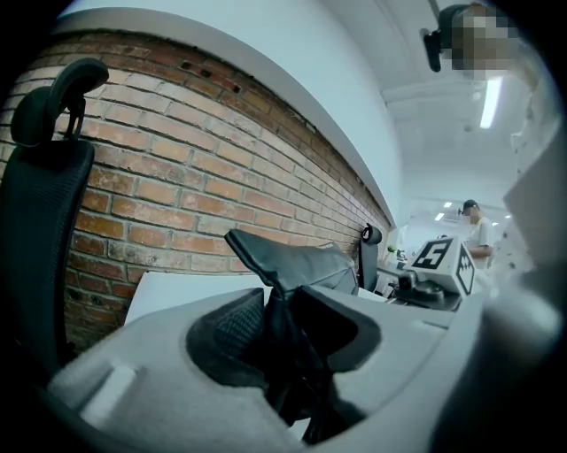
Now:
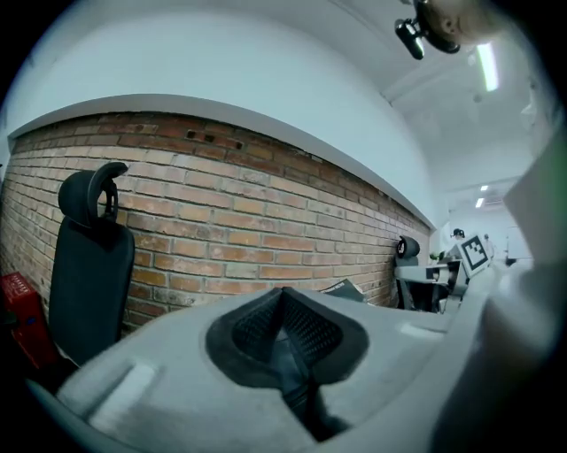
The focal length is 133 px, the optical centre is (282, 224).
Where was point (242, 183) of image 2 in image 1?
[231, 128]
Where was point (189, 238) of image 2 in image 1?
[158, 179]
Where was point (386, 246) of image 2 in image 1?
[354, 229]
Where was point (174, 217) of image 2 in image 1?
[145, 151]
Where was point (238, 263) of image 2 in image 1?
[214, 217]
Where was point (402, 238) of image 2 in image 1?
[369, 226]
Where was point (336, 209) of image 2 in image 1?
[319, 181]
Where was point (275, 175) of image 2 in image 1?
[267, 130]
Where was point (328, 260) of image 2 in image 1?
[304, 230]
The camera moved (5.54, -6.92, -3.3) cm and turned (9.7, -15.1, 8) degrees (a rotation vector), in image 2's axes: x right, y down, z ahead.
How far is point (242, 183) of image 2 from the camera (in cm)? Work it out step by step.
Match in image 1: (231, 128)
Lens distortion: too large to triangulate
Depth by eye ≈ 46.5 cm
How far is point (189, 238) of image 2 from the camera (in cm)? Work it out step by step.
Match in image 1: (158, 179)
Lens distortion: too large to triangulate
Depth by eye ≈ 38.2 cm
